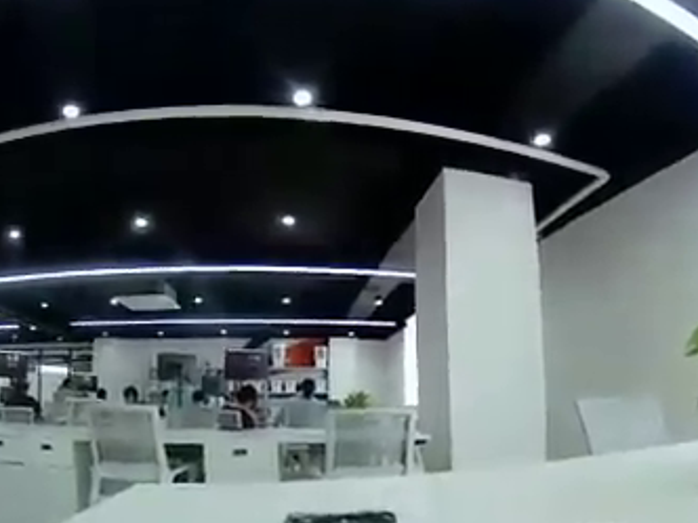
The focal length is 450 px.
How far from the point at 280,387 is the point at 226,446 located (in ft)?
9.579

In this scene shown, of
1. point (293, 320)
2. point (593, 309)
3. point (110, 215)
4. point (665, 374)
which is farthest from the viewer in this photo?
point (293, 320)

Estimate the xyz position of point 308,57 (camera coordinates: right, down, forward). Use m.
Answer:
(-0.300, -1.234, 2.484)

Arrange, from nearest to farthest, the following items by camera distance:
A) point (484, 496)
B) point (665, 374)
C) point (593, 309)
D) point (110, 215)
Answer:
point (484, 496), point (665, 374), point (593, 309), point (110, 215)

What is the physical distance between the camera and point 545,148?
2913 millimetres

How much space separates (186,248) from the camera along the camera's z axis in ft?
15.713

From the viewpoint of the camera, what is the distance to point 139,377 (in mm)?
5357

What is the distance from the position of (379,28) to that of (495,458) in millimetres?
2750

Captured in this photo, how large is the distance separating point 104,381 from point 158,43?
15.230 feet

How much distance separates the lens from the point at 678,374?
2.183 meters

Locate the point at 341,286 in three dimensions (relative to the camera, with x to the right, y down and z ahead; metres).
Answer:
(-0.090, 0.308, 5.513)

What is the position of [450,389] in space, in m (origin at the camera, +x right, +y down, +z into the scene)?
(0.647, 0.817, 2.704)

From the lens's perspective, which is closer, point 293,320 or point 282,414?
point 282,414

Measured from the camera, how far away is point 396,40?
231.1 cm

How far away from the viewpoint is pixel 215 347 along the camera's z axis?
5.480 m

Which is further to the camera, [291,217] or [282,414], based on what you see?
[291,217]

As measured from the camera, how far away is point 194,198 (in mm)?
3986

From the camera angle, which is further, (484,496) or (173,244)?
(173,244)

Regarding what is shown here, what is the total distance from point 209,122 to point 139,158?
2.651ft

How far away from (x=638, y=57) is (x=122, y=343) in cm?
621.6

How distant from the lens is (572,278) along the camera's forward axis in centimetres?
347.3

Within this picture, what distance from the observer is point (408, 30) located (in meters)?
2.231

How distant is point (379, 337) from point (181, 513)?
473.0 centimetres
